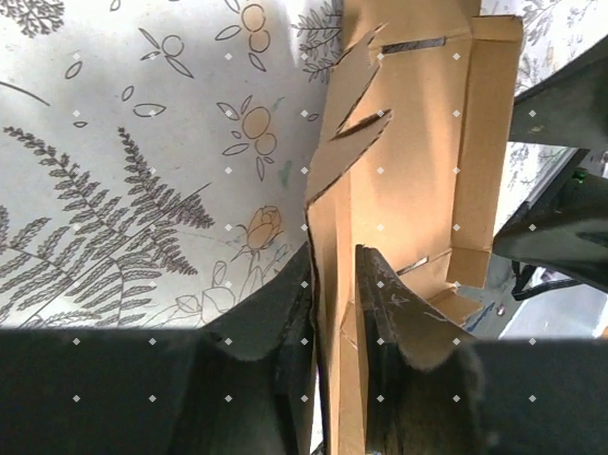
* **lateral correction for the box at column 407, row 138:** Right.
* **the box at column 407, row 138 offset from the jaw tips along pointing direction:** 9.0 centimetres.
